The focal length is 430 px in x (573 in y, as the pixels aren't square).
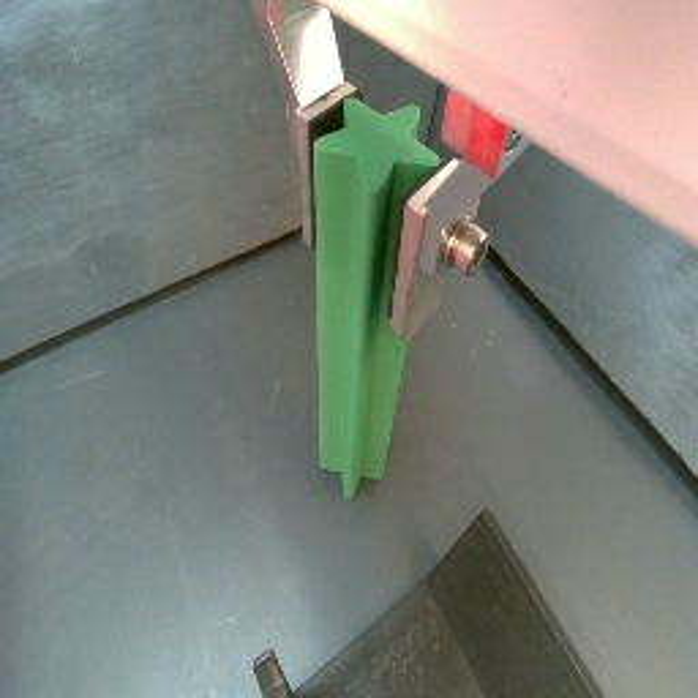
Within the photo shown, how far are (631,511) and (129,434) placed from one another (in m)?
0.280

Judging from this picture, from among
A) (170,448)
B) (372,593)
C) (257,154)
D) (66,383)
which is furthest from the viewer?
(257,154)

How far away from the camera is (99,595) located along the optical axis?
0.205 m

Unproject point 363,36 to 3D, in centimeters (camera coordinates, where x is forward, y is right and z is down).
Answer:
(32.7, 1.8, -18.3)

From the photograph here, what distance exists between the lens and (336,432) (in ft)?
0.663

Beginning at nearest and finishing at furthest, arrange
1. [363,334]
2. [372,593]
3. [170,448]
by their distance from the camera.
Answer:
[363,334], [372,593], [170,448]

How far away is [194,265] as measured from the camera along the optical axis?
29.7 centimetres

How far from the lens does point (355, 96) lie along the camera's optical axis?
13.4 centimetres

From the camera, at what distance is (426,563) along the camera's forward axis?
0.700 ft

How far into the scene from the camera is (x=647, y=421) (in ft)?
0.785

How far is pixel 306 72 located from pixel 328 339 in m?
0.069

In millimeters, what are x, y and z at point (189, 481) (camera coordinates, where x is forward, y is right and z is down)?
(234, -83, 53)

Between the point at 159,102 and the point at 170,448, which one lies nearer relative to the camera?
the point at 170,448

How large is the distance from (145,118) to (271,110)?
0.084 m

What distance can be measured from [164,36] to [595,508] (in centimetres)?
33.8

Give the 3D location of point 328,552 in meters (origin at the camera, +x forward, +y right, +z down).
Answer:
(0.216, -0.006, 0.076)

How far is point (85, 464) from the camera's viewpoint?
23.8cm

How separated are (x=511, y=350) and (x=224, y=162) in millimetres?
217

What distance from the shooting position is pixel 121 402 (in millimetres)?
258

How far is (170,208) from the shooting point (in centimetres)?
28.8

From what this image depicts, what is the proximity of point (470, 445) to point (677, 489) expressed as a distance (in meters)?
0.112

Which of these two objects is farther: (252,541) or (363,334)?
(252,541)
